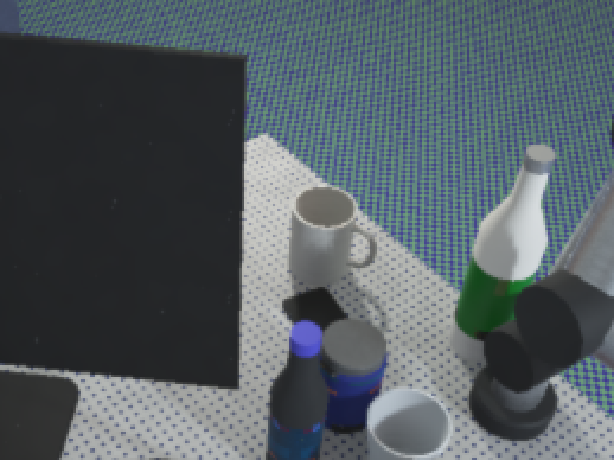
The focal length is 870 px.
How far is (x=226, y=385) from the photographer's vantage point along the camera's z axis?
866mm

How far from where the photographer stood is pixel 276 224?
1266 millimetres

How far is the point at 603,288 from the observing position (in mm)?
724

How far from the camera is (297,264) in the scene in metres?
1.171

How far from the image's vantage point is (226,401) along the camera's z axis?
1.029 meters

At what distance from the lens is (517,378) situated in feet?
3.112

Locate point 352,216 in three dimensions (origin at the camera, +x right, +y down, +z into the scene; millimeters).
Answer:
(59, -15, 1165)

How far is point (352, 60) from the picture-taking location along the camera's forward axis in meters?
2.921

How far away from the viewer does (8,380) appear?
1015 mm
